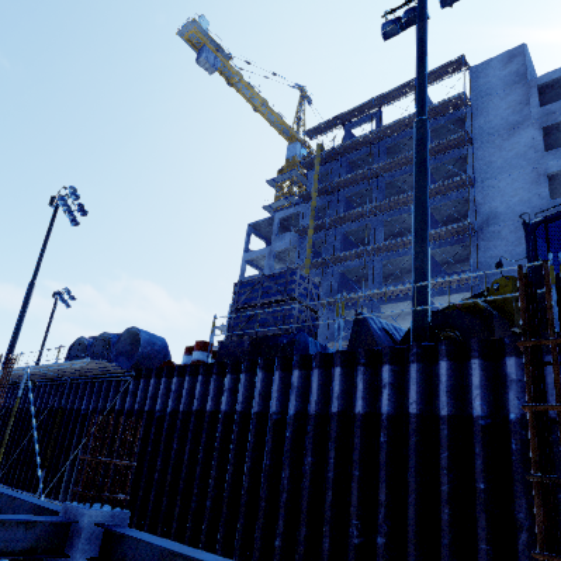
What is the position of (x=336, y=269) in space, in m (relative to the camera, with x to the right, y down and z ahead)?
(4.62, -0.79, 38.89)

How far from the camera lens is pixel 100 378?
13803mm

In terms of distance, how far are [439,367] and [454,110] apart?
3784cm

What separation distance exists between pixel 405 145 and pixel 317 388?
39.6 meters

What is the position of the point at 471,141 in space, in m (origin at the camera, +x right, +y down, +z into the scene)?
(14.79, -10.71, 37.64)

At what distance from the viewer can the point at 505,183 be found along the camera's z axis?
34.9m

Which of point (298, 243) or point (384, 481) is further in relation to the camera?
point (298, 243)

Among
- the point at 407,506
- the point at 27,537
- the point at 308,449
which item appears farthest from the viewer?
the point at 308,449

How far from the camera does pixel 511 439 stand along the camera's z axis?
6.63 m

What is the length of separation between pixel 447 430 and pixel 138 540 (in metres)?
4.98

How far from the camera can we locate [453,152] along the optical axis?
38810 mm

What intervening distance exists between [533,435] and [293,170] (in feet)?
215

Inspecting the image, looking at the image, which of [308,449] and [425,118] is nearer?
[308,449]

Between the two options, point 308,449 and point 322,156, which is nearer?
point 308,449

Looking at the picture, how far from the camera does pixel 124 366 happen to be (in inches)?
600

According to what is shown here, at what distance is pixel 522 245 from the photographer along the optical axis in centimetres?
3226

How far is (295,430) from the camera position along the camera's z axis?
8.89 m

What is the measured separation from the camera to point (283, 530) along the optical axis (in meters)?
8.11

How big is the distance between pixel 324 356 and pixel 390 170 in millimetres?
35280

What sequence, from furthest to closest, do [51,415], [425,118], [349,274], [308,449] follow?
[349,274], [51,415], [425,118], [308,449]

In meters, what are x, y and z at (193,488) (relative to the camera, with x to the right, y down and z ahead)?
(-2.05, 4.87, 10.01)

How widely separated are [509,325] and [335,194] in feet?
115

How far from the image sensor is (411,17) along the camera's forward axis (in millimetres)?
14032
